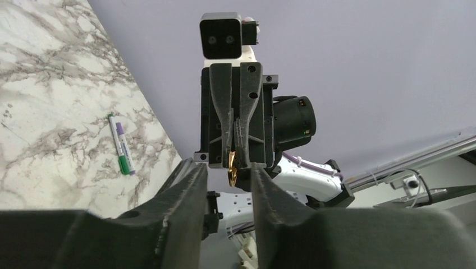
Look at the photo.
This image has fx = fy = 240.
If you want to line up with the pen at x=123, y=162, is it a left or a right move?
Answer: left
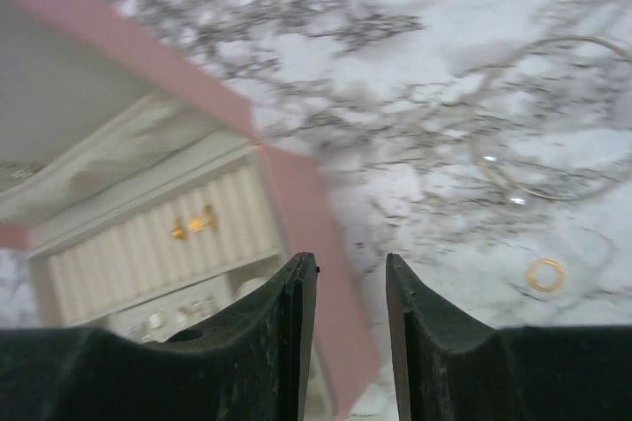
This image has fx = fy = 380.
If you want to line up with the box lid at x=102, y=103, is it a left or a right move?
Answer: left
